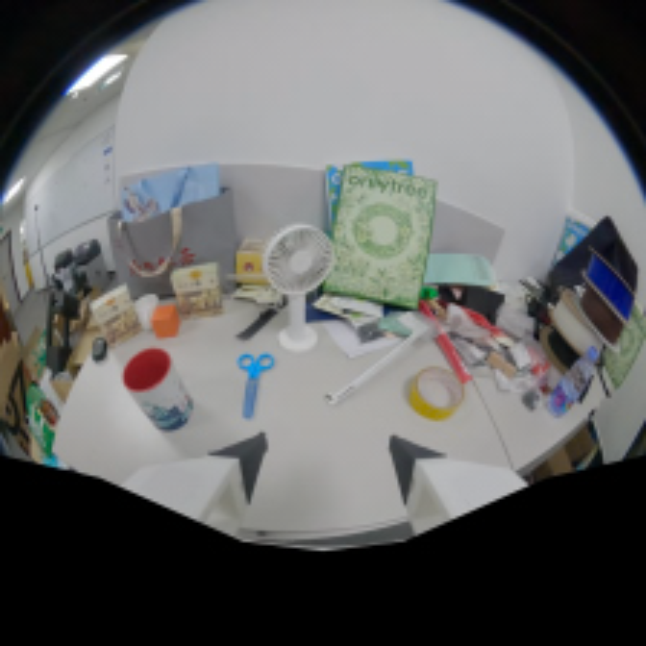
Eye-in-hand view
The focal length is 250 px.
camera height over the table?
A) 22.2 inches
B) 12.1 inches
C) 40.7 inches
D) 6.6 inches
B
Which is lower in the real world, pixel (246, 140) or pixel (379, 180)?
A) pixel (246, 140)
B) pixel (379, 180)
B
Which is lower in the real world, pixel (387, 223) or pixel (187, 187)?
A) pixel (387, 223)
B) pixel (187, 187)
A
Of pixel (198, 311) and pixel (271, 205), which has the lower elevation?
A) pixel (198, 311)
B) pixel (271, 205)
A
